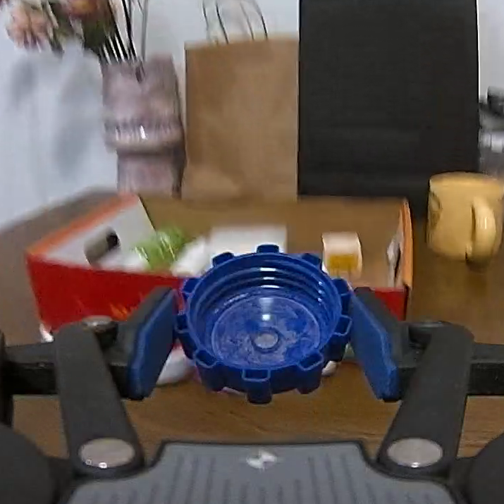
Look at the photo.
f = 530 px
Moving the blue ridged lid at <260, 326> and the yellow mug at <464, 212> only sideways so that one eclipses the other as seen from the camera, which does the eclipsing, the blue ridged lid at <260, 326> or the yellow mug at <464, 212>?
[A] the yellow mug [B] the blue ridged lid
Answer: B
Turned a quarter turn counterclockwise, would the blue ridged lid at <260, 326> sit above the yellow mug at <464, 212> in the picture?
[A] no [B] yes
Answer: A
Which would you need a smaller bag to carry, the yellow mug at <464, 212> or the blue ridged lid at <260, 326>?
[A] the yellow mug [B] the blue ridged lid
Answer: B
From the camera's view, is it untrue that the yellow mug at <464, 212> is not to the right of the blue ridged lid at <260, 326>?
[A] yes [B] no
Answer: A
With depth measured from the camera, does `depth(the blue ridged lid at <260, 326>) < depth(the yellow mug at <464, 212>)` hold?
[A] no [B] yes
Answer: B
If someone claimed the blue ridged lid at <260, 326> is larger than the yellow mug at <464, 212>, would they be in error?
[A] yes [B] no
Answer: A
